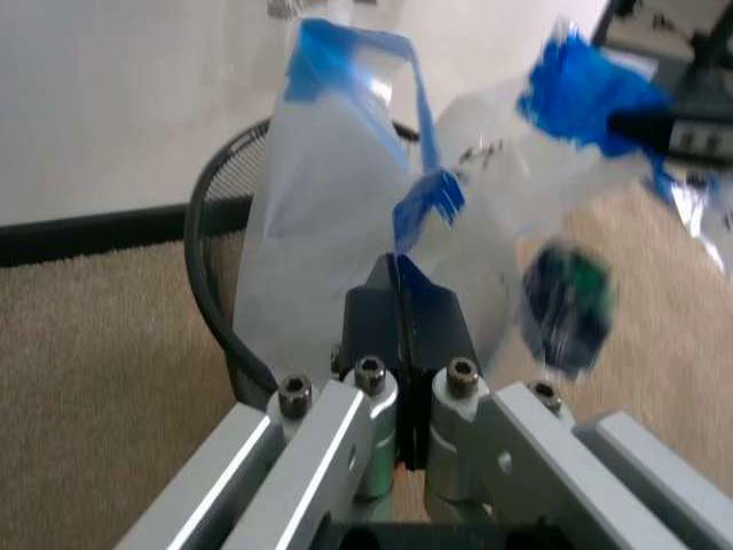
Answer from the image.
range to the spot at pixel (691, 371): 62.5 centimeters.
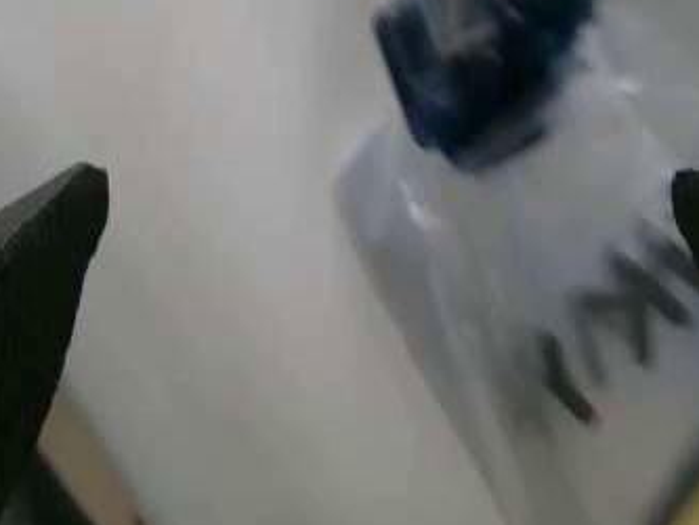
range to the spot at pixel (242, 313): 44.8 centimeters.
